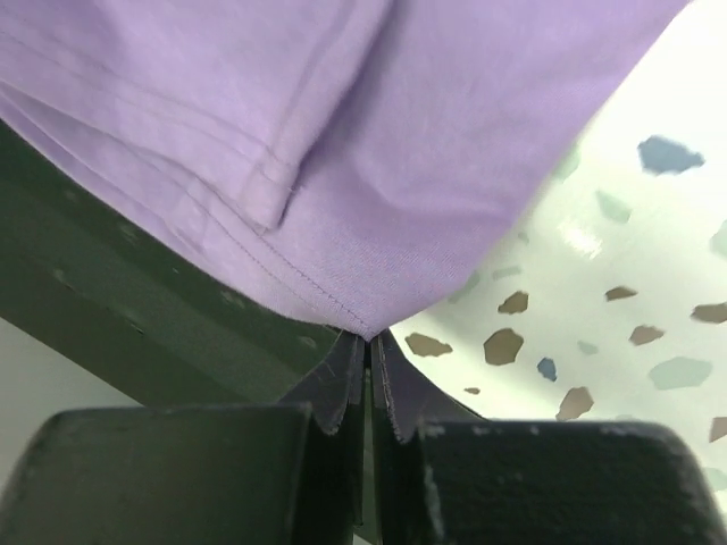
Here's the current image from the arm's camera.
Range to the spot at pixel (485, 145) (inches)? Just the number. 5.6
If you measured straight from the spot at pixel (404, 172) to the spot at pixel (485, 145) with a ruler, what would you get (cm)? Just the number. 2.7
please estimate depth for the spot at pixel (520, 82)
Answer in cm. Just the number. 13.3
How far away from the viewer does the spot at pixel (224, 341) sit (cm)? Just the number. 20.8
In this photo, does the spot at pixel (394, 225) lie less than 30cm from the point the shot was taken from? yep
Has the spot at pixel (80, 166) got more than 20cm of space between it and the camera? nope
